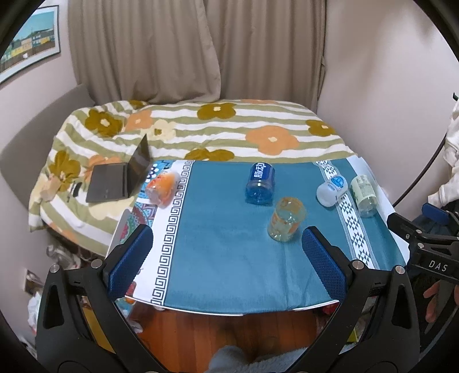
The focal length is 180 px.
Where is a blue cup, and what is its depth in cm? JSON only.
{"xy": [259, 184], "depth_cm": 37.6}
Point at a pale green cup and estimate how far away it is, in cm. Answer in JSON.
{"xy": [363, 195], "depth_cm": 35.4}
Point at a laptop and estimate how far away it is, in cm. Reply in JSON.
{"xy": [120, 179], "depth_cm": 73.5}
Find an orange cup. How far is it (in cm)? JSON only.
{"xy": [162, 191], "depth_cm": 38.3}
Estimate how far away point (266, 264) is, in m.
0.31
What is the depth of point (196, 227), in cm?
36.9
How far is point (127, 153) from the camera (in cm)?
87.9
